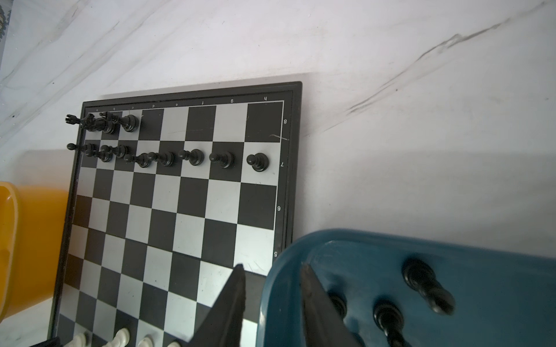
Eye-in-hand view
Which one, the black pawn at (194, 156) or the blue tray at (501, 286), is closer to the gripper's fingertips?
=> black pawn
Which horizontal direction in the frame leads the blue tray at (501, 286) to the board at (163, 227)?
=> left
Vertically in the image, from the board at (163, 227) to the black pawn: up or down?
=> up
